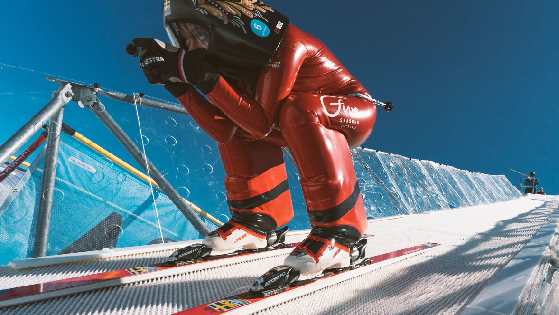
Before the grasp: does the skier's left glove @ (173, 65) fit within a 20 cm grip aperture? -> yes
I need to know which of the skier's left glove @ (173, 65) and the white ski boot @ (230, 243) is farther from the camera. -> the white ski boot
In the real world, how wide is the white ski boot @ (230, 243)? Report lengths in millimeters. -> 119 mm
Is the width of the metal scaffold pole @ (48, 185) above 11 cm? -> no
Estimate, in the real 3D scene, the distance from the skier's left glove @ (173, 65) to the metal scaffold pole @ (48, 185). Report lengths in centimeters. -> 105.7 cm
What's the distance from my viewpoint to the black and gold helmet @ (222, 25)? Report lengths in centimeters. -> 122.6 cm
